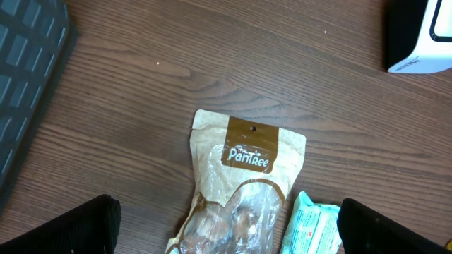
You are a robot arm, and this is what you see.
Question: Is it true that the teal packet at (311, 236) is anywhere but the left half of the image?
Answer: yes

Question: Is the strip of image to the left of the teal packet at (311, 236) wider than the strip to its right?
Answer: yes

